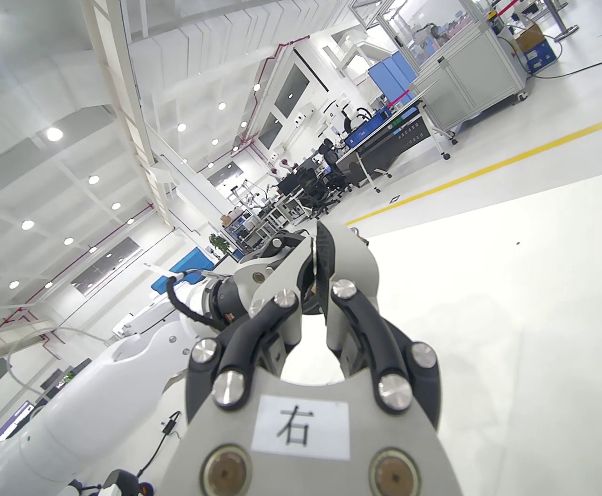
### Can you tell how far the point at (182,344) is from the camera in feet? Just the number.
1.0

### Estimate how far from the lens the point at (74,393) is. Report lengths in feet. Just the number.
0.8

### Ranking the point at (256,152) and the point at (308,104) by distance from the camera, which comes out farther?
point at (256,152)

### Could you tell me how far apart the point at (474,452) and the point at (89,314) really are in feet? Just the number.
26.1

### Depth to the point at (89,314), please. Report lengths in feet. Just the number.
17.6

